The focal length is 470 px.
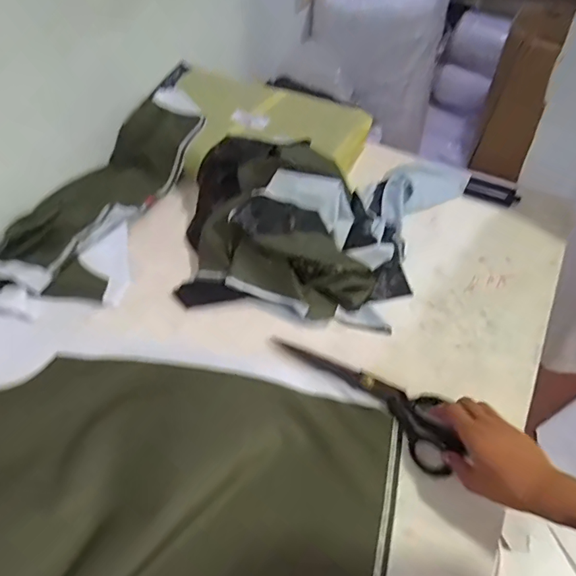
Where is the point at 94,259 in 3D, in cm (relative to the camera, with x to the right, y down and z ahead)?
(-31.2, -4.5, 76.3)

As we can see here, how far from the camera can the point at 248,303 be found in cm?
71.2

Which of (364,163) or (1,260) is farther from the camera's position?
(364,163)

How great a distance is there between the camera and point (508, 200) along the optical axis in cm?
85.3

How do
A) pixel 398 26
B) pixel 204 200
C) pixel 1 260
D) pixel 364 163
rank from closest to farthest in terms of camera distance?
pixel 1 260 < pixel 204 200 < pixel 364 163 < pixel 398 26

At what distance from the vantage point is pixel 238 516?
0.679m

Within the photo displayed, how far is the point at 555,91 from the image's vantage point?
2.565 ft

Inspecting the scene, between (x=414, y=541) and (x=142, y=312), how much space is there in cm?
47.1

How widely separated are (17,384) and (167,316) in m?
0.221

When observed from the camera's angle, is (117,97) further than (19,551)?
Yes

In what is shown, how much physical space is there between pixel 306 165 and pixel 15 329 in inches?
20.23

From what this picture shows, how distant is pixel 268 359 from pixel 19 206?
456 mm

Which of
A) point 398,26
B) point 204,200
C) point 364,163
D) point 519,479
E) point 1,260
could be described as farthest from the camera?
point 398,26

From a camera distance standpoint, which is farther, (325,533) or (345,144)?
(345,144)

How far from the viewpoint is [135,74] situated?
932 mm

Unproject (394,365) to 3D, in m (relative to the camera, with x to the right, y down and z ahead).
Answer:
(0.148, 0.108, 0.659)

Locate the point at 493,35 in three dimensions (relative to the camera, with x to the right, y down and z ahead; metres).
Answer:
(0.864, -1.063, 1.991)

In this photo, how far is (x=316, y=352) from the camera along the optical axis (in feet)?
2.183

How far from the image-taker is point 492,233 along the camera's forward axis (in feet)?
2.614

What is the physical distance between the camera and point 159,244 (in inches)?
31.32

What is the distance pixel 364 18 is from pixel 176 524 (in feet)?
4.299

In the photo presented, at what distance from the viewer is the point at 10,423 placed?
639 mm

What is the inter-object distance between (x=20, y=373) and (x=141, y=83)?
23.85 inches
